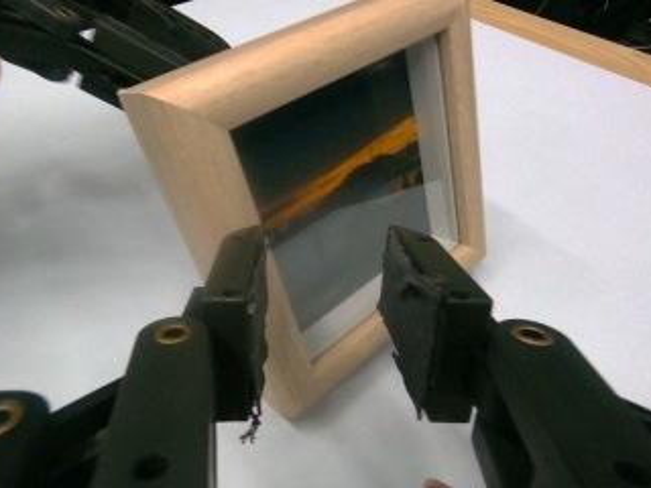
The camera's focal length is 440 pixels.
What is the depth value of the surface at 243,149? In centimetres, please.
Roughly 11 cm from the viewpoint.
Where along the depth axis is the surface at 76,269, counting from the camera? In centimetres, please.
Around 21 cm.
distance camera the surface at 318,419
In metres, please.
The surface at 318,419 sits about 0.17 m away.
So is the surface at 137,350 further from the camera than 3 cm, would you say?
yes
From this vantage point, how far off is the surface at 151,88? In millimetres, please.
I'd say 92 mm.
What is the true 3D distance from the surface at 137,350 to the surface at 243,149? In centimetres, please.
Estimated: 6 cm.
